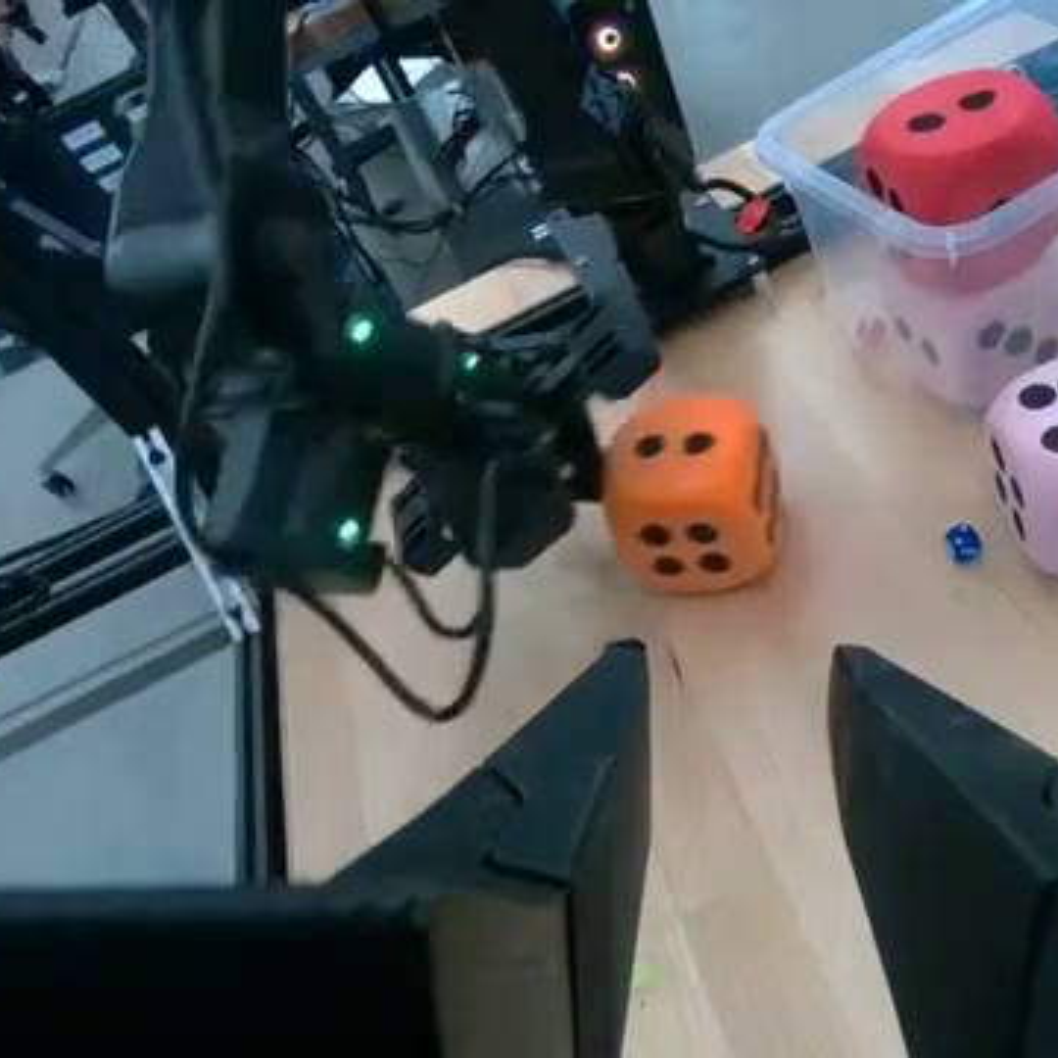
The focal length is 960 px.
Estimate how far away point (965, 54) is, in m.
0.58
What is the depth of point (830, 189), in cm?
48.5
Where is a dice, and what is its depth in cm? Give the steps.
Position in the image: (695, 480)
Opposite edges: (690, 398), (690, 592)
Span in pixels = 592 − 398 = 194 px
True span ≈ 10.4 cm
Depth = focal length × true span / span in pixels = 960 × 10.4 / 194 = 51.5 cm
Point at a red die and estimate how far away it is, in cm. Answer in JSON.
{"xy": [968, 136], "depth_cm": 44.3}
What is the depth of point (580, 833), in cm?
6.4
